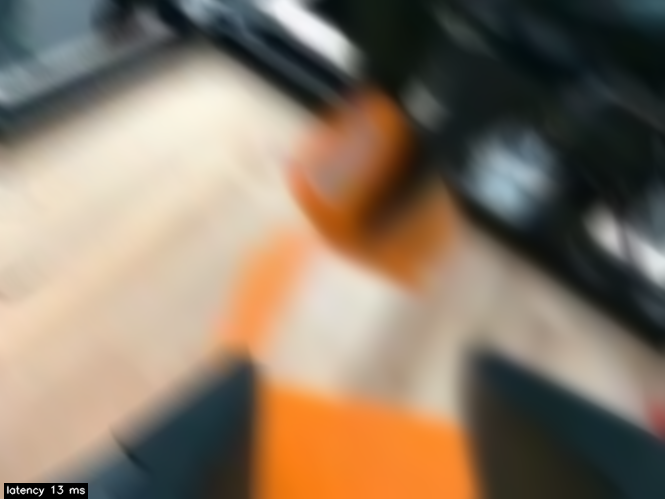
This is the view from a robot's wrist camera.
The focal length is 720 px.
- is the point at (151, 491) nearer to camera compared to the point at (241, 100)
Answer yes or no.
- yes
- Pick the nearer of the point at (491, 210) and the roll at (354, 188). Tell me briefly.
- The roll at (354, 188), by the look of it.
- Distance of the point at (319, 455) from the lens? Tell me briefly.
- Approximately 419 mm.
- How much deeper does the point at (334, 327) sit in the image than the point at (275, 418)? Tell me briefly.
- Roughly 76 mm.
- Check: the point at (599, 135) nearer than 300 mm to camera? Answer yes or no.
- no
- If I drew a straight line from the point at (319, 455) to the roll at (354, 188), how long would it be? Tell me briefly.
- approx 242 mm
